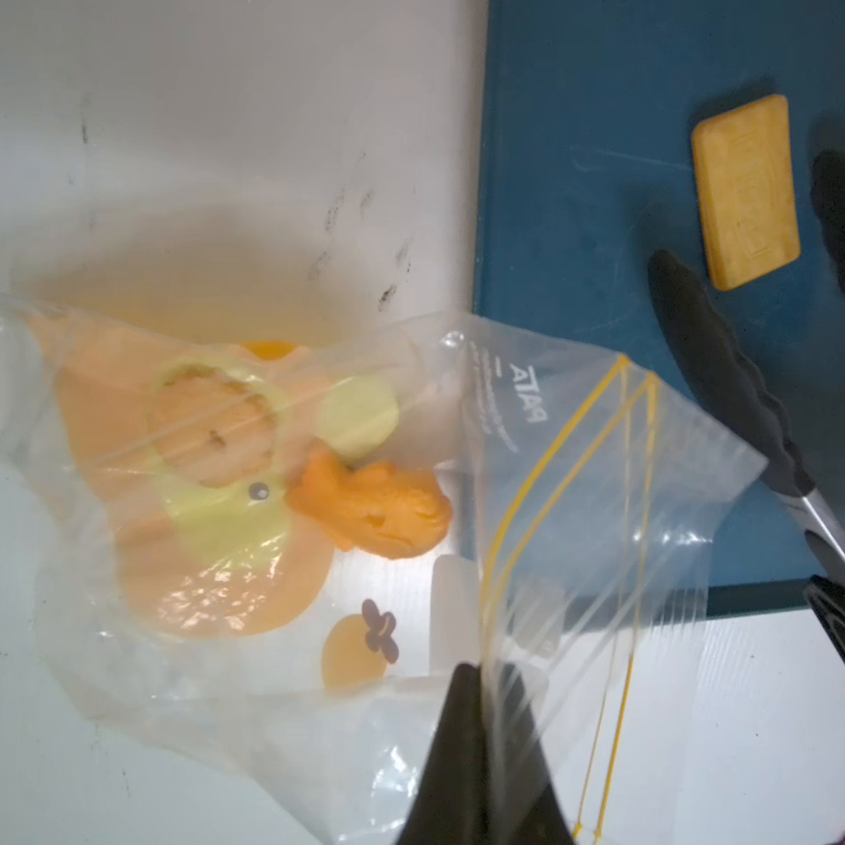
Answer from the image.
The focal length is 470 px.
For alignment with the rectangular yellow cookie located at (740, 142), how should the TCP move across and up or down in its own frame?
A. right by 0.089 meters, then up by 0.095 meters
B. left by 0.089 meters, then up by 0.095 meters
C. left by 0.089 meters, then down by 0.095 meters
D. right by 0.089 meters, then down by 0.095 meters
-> A. right by 0.089 meters, then up by 0.095 meters
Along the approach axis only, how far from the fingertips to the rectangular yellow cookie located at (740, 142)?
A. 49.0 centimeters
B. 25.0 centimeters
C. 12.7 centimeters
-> C. 12.7 centimeters
